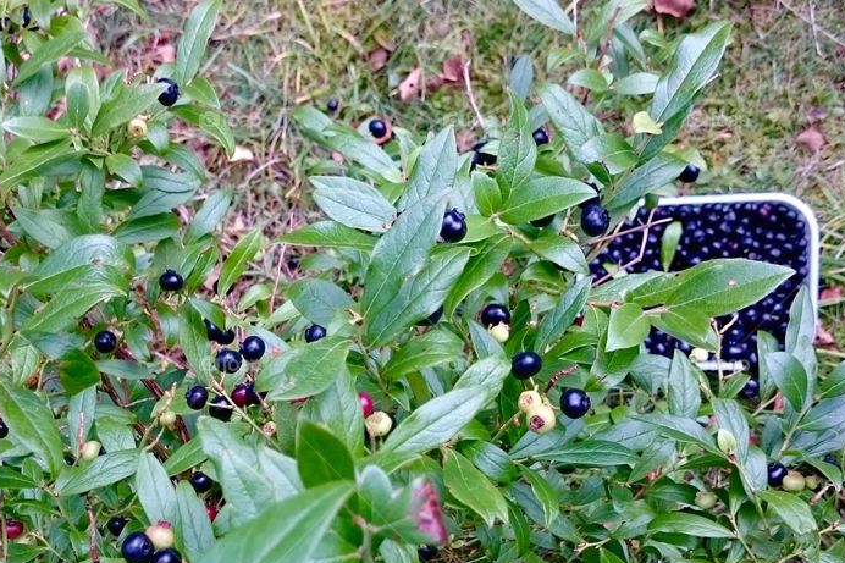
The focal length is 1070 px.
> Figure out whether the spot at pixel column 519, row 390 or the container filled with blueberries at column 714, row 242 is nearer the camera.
The spot at pixel column 519, row 390 is nearer.
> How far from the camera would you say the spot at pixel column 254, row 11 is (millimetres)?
Roughly 926 millimetres.
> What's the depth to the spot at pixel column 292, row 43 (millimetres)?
Maybe 920 millimetres.
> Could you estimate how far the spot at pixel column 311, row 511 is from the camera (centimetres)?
Approximately 30.3 centimetres.
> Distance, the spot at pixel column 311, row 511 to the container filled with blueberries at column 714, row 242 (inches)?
I'd say 21.8 inches.
